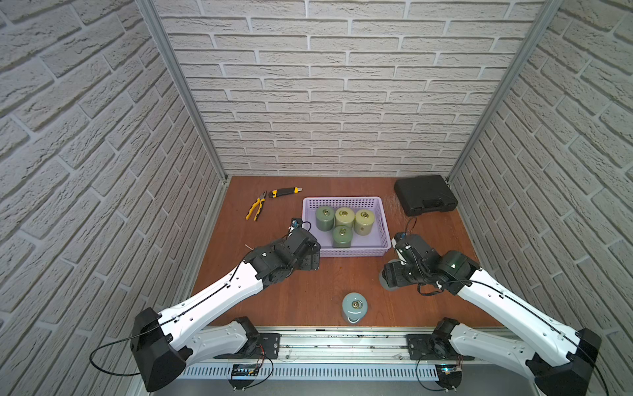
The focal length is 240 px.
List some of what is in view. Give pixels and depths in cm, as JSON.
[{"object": "blue-grey tea canister", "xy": [355, 305], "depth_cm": 74.7}, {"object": "yellow black pliers", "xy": [260, 201], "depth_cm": 110.9}, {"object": "black plastic tool case", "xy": [416, 195], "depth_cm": 108.1}, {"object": "yellow black utility knife", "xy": [274, 193], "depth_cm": 113.6}]
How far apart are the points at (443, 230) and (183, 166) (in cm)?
109.9
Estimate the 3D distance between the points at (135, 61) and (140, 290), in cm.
66.9
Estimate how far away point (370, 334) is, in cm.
79.9
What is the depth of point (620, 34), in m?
0.544
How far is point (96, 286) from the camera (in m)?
0.575
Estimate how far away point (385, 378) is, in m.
0.710
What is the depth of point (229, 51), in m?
0.816
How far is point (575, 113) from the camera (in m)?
0.641
